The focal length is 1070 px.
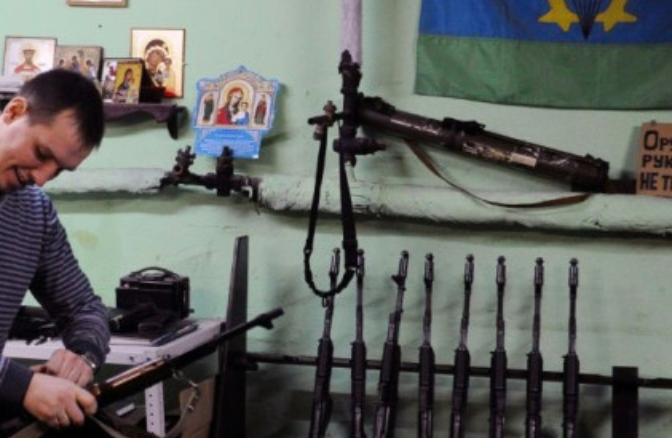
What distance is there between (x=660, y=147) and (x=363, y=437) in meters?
1.13

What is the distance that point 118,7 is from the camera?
326cm

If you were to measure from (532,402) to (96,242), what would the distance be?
1401 mm

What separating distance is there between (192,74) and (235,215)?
0.45 metres

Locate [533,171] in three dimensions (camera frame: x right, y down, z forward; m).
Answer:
(0.56, -0.13, 3.04)

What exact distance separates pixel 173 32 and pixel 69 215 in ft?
2.14

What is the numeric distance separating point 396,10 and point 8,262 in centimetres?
168

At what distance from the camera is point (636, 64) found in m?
3.03

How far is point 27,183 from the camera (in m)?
1.82

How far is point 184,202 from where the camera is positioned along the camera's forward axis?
10.7 feet

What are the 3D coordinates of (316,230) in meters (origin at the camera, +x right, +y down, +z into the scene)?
(-0.06, 0.04, 3.21)

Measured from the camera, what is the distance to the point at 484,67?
3.10 meters

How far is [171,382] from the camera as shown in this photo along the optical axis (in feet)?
10.8

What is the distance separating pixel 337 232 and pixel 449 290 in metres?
0.37

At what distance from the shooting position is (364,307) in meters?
3.21

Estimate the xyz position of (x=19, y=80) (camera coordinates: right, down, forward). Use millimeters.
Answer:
(-951, -416, 3162)

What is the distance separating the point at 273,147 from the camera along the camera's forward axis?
323 centimetres

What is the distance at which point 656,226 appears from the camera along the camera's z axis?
9.71 feet
